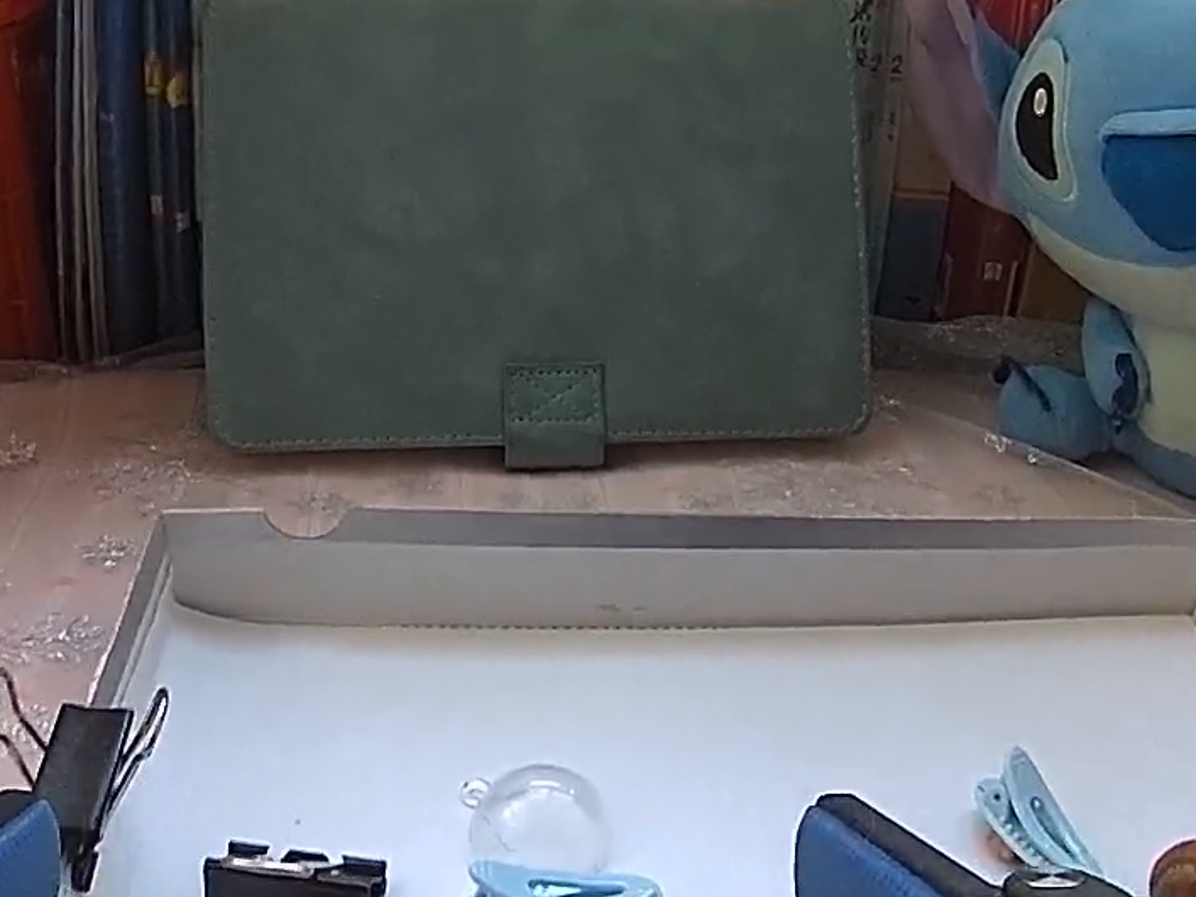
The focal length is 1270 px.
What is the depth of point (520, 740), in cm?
29.2
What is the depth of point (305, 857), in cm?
24.2
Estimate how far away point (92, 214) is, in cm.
43.9
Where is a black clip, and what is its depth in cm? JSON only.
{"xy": [90, 752], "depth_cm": 24.0}
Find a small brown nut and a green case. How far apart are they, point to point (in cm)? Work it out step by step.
Small brown nut: pixel (1190, 882), depth ≈ 23.0 cm
Green case: pixel (542, 225), depth ≈ 39.4 cm
Offset in the image plane ≈ 21.4 cm
Depth offset = 39.4 - 23.0 = 16.4 cm
Distance = √(offset in the image plane² + depth offset²) = √(21.4² + 16.4²) = 27.0 cm
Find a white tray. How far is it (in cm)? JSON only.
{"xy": [729, 676], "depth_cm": 30.9}
